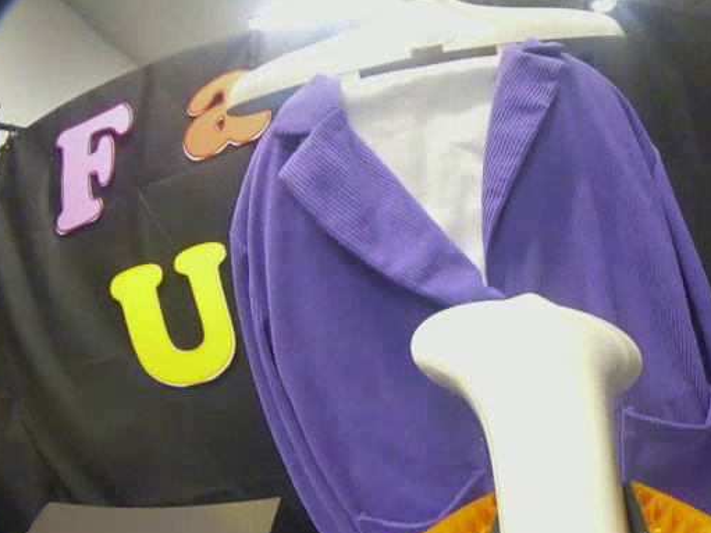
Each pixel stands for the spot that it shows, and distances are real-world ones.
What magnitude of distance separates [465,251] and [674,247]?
175 millimetres

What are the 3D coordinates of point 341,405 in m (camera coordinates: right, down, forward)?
(-0.017, 0.117, 0.336)

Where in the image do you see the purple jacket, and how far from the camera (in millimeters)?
(561, 220), 312 millimeters

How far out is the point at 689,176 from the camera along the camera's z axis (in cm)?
73.4

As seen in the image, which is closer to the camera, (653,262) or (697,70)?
(653,262)

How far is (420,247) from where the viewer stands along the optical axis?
31.8 centimetres

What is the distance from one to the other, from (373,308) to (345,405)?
0.285ft

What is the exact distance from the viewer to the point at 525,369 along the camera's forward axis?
0.455 ft

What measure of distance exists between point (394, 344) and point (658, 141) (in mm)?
895

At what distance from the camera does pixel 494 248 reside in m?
0.32

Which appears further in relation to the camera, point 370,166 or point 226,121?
point 226,121

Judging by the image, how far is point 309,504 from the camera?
0.38 metres

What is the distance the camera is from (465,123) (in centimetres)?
35.2

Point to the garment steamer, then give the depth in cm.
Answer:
[562,526], 8.8 cm

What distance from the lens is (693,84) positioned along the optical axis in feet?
2.21

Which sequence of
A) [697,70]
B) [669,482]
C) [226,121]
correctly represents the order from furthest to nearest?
1. [226,121]
2. [697,70]
3. [669,482]

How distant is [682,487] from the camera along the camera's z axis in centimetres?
27.2

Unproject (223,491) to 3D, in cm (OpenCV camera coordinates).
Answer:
(-37.7, 55.7, 92.9)

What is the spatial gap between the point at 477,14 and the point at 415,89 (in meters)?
0.12
